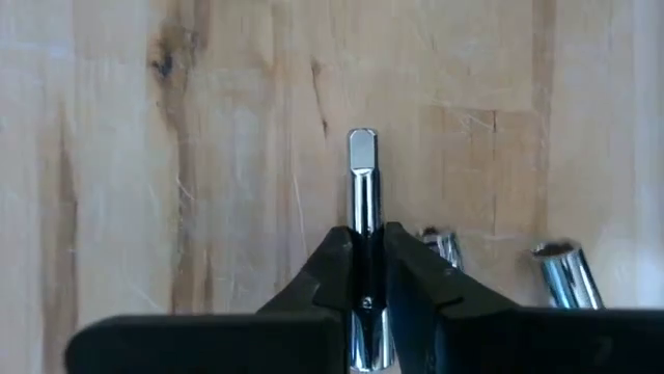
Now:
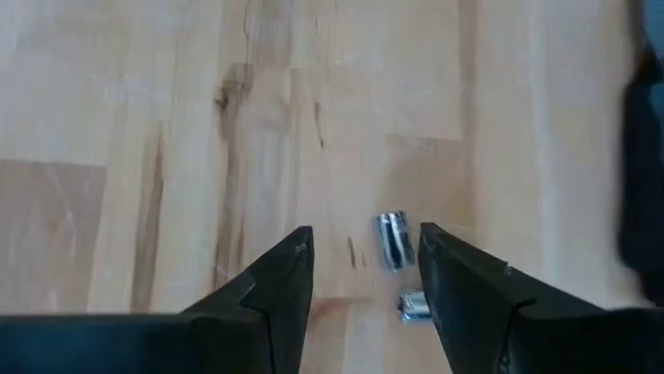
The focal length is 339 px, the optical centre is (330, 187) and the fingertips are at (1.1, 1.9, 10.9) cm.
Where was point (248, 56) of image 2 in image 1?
out of view
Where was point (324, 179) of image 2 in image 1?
[331, 182]
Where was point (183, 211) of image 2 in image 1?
[113, 244]
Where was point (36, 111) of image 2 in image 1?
out of view
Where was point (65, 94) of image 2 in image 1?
out of view
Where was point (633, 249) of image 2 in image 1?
out of view
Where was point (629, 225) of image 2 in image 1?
out of view
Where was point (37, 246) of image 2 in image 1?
out of view
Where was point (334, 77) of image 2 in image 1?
[341, 19]
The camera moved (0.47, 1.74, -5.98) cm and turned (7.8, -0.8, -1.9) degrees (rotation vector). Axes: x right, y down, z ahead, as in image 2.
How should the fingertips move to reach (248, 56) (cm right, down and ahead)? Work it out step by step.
Match in image 1: out of view, so can't triangulate
Depth by eye ≈ 17.4 cm
Right of the camera = (x - centre x) · depth / focal length = (248 - 330) · 17.4 / 339 = -4.2 cm
Down from the camera = (y - centre y) · depth / focal length = (56 - 187) · 17.4 / 339 = -6.7 cm
Offset = (right, down, depth) - fingertips = (-4.2, -6.7, 17.4) - (1.1, 1.9, 10.9) = (-5.3, -8.6, 6.5) cm
Between the fingers? no
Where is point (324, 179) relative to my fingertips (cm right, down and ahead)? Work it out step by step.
Match in image 1: (331, 182)
Lens distortion: small
Without the rotation = (331, 182) rotated by (-7.8, 0.8, 1.9) degrees = (335, 228)
Parallax in y = 228 - 179 = 49 px
Pixels from centre = 228 - 187 = 41 px
Depth = (focal length · move down - pixels from centre · move ahead) / parallax = (339 · 1.74 - 41 · (-5.98)) / 49 = (589.86 - (-245.18)) / 49 = 835.04 / 49 = 17.0 cm
Right of the camera = (x - centre x) · depth / focal length = (324 - 330) · 17.0 / 339 = -0.3 cm
Down from the camera = (y - centre y) · depth / focal length = (179 - 187) · 17.0 / 339 = -0.4 cm
Offset = (right, down, depth) - fingertips = (-0.3, -0.4, 17.0) - (1.1, 1.9, 10.9) = (-1.4, -2.3, 6.1) cm
Between the fingers? no
